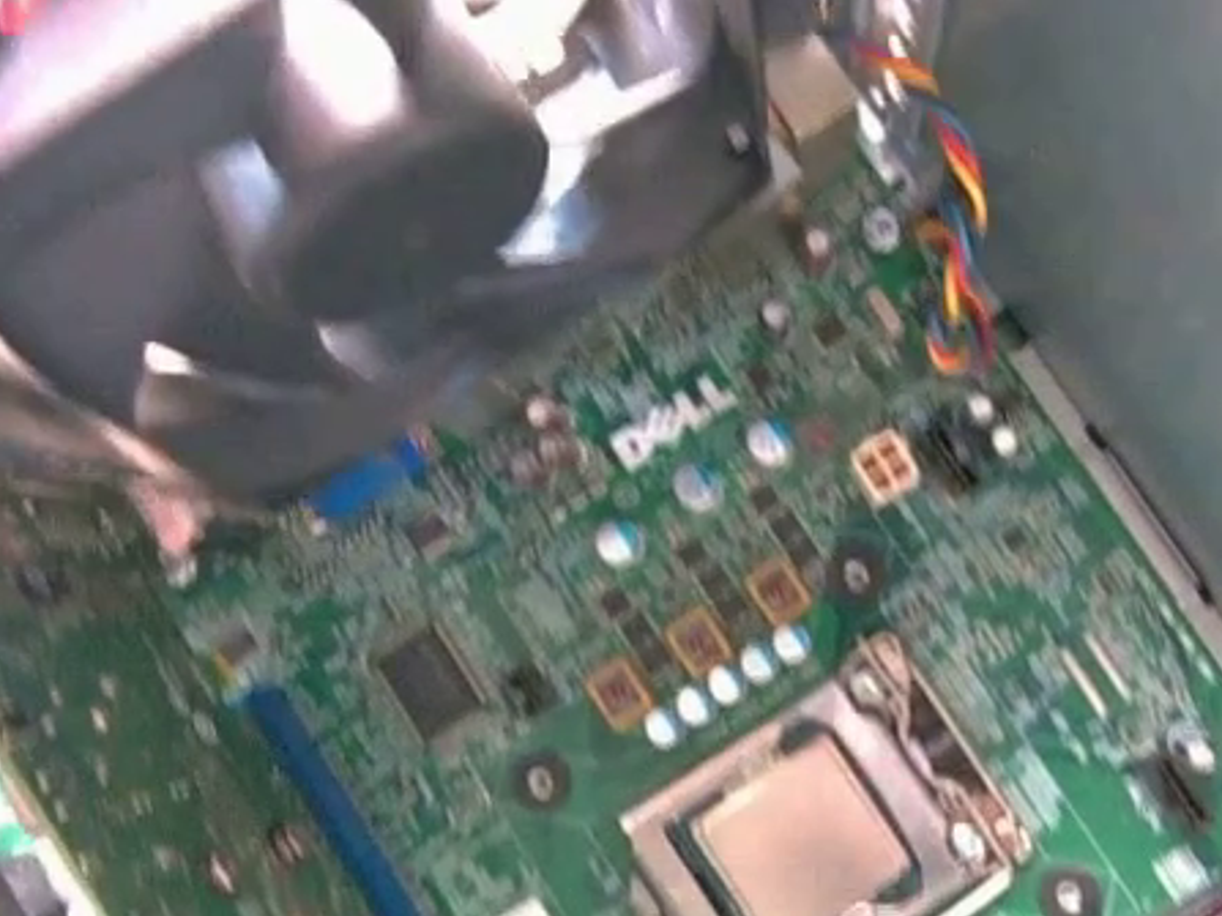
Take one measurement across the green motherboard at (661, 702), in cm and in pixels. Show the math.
True size ~ 18.7 cm
Edge pixels: (95, 896), (1133, 542)
Size in pixels = sqrt((1133 - 95)**2 + (896 - 542)**2) = 1097 px
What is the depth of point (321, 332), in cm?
14.5
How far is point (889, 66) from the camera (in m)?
0.15
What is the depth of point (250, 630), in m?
0.22
